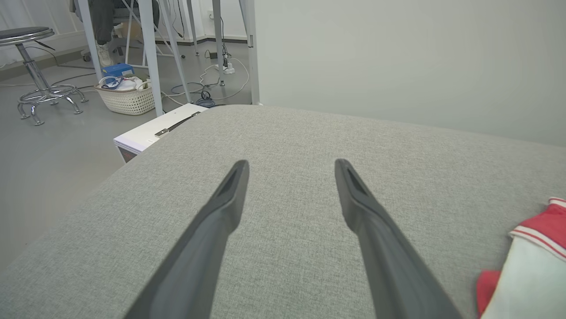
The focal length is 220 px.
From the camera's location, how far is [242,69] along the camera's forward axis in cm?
195.9

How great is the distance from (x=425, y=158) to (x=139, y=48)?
269.4 centimetres

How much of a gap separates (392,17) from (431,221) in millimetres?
499

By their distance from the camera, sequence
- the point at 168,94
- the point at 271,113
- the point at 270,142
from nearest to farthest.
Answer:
the point at 270,142, the point at 271,113, the point at 168,94

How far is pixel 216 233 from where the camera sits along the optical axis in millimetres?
70

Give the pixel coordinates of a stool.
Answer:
(35, 74)

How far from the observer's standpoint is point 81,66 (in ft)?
6.519

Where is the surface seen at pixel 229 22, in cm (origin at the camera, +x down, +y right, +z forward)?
(-163.8, -66.5, 270.6)

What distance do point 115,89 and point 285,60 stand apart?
1058 mm

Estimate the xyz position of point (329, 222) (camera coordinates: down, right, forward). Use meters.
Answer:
(0.071, 0.048, 0.217)

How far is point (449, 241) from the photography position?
0.197 meters

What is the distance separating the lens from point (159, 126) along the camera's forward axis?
2.492ft

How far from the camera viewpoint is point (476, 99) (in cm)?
54.6

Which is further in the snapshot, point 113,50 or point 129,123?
point 113,50

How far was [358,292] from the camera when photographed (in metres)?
0.168

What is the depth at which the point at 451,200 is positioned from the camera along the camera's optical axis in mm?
235

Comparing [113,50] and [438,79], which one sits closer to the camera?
[438,79]

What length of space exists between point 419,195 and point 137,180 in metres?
0.347

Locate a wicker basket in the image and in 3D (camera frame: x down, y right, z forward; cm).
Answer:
[126, 98], at (-28.6, -82.4, 112.3)
